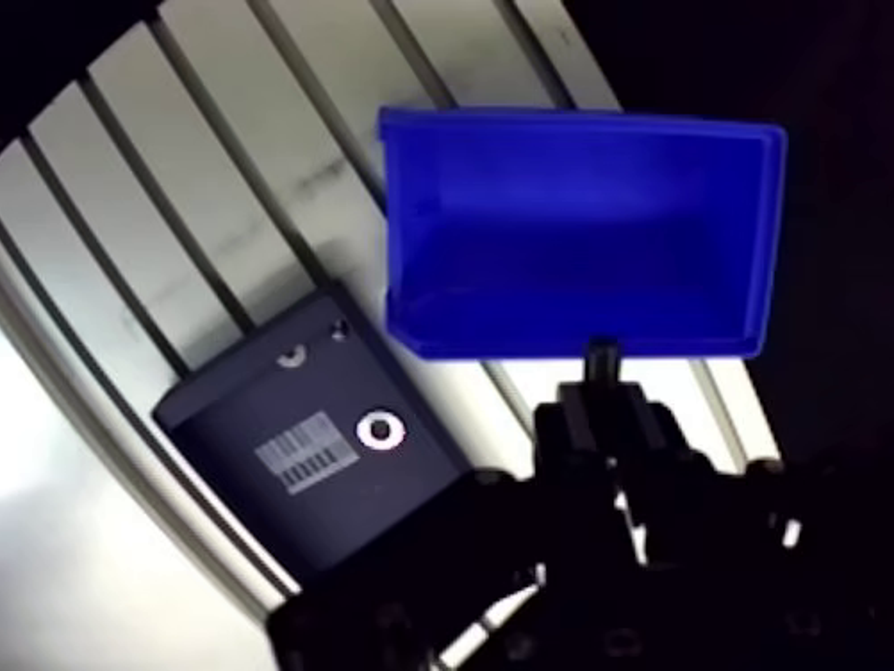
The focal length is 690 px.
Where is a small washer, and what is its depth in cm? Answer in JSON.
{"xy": [380, 425], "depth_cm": 37.0}
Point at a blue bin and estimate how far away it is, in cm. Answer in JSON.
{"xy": [584, 222], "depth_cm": 33.7}
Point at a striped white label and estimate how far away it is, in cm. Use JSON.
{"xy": [309, 452], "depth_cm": 37.5}
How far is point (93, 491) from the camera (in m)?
0.375
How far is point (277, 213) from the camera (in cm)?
33.5
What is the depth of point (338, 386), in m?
0.361
